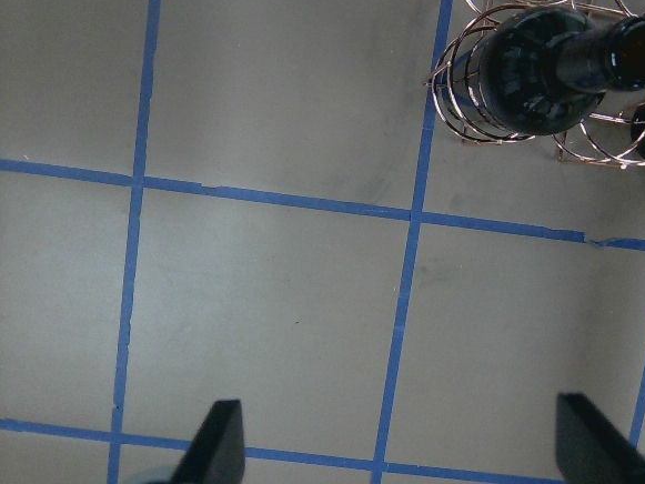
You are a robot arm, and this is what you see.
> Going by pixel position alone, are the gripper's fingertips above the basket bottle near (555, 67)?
no
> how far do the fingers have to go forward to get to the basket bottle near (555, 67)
0.10 meters
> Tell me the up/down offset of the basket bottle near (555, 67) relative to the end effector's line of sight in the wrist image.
up by 0.12 meters
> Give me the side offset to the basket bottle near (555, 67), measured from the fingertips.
right by 0.08 meters
